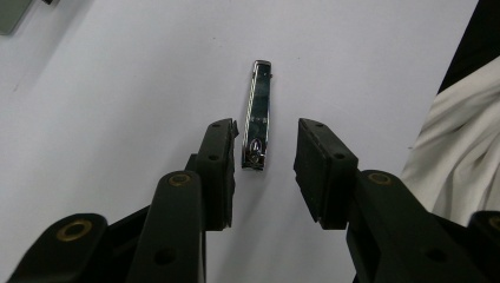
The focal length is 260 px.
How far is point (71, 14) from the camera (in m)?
0.129
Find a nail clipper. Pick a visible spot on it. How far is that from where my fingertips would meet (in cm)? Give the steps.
Where the fingertips would meet: at (272, 146), depth ≈ 11.2 cm
Nail clipper: at (257, 114), depth ≈ 12.8 cm
Forward = object depth − fingertip depth = 12.8 − 11.2 = 1.6 cm
Right of the fingertips ≈ -0.6 cm
Down from the fingertips ≈ -1.5 cm
Straight-line distance = √(forward² + right² + down²) = √(1.6² + (-0.6)² + (-1.5)²) = 2.3 cm
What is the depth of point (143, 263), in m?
0.047
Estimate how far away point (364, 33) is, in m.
0.143
